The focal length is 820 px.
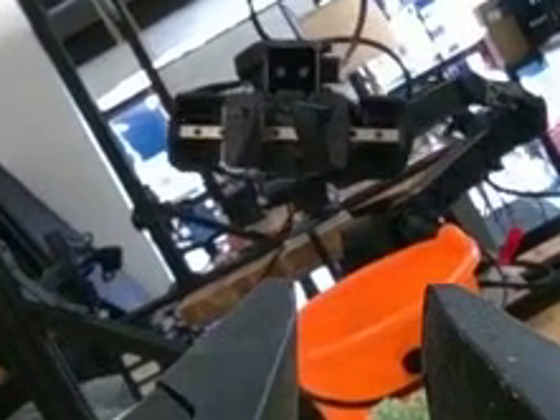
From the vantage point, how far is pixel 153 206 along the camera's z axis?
219.0 cm

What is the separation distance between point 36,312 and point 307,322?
288 mm

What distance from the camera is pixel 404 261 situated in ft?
2.120

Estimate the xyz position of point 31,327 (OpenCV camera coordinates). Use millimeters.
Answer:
(-232, 110, 785)

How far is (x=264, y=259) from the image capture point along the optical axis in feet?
6.425

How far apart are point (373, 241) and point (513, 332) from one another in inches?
26.37

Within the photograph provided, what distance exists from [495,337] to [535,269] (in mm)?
736

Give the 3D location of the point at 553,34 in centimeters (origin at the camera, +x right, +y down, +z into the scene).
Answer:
(141.3, -90.9, 420.3)

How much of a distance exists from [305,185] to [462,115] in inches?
10.25

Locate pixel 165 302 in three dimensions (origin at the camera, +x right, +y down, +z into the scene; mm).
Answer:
(-281, 228, 2071)

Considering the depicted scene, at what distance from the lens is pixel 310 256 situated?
1.895 m

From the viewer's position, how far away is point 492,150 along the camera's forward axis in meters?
0.884

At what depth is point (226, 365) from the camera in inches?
3.15

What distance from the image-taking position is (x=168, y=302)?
2.070m

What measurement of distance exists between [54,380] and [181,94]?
0.314 meters

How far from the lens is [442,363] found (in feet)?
0.320

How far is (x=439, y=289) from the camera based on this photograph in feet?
0.348
